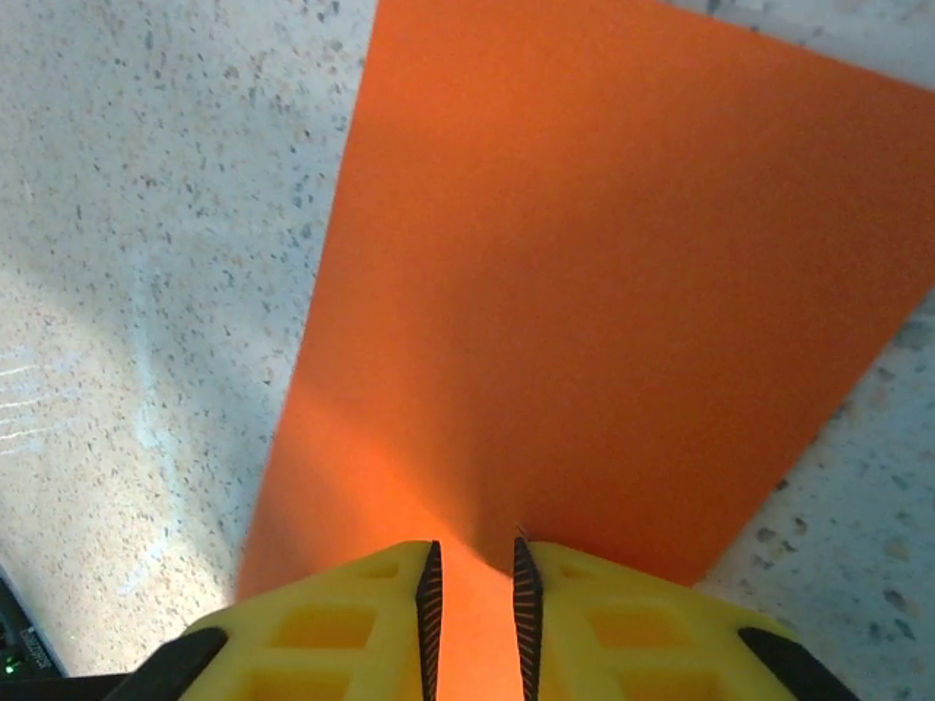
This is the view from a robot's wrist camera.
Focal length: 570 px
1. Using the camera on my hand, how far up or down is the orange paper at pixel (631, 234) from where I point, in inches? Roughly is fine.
2 up
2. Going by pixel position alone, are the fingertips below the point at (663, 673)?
no
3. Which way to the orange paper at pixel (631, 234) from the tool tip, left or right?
right
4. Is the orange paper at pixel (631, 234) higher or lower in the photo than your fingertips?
higher
